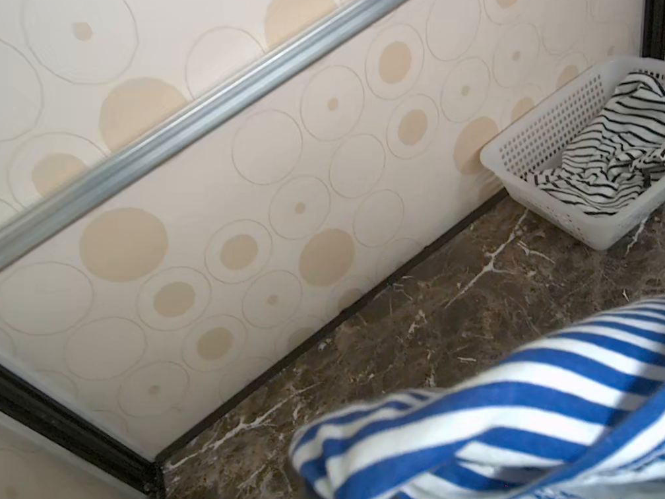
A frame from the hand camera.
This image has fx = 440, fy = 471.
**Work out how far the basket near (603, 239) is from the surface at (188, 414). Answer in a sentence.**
Measured point to point, the basket near (603, 239) and the surface at (188, 414) are 28.0 in apart.

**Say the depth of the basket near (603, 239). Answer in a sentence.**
The distance from the camera to the basket near (603, 239) is 25.2 in.

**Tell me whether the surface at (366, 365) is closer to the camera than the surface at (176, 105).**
no

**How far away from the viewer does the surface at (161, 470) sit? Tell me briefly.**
The camera depth at the surface at (161, 470) is 29.5 in.

